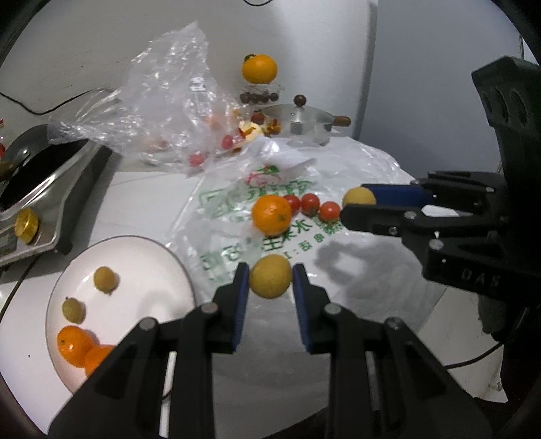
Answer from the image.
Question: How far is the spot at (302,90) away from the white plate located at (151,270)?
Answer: 75 cm

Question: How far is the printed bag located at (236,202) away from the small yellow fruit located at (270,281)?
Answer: 18 cm

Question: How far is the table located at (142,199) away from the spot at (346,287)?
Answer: 31 cm

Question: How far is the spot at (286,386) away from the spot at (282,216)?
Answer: 16 cm

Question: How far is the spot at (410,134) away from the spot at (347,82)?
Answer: 41 cm

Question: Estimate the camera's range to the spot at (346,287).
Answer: 19 cm

